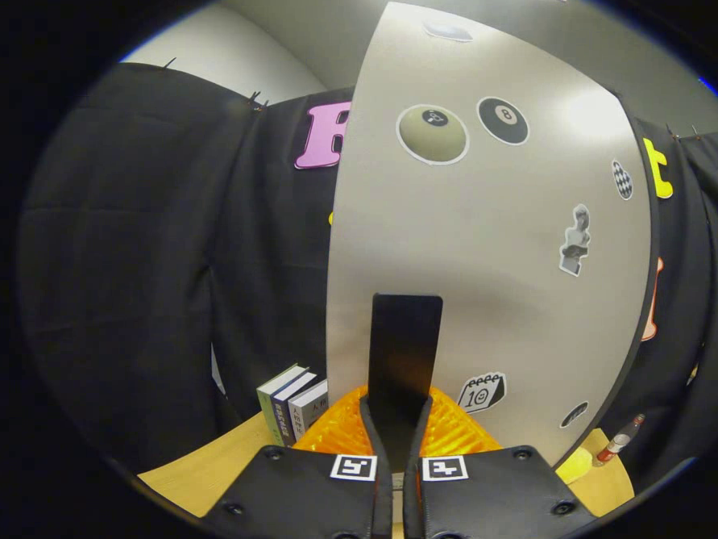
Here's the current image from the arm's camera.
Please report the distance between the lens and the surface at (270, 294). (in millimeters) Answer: 809
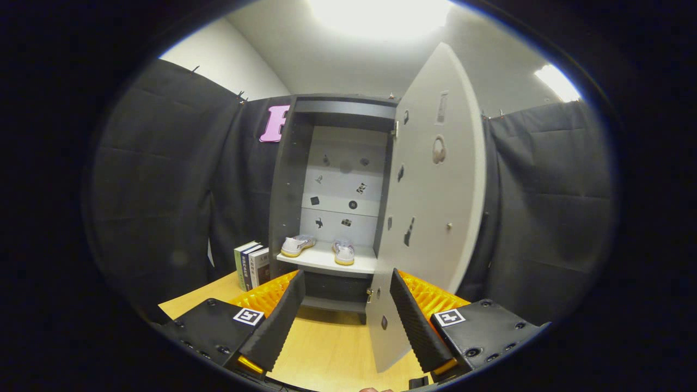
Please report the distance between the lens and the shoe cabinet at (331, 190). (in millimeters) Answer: 789
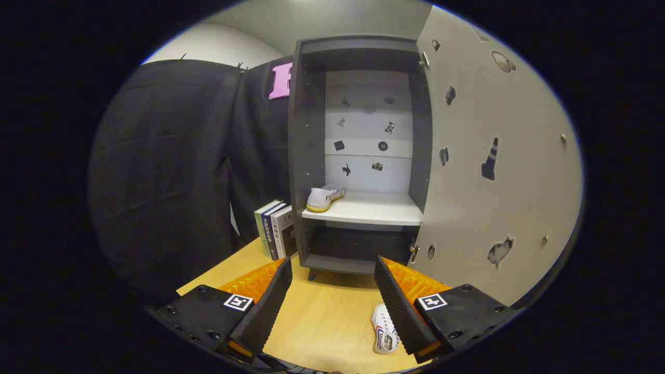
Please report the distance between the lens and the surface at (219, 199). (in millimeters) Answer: 846
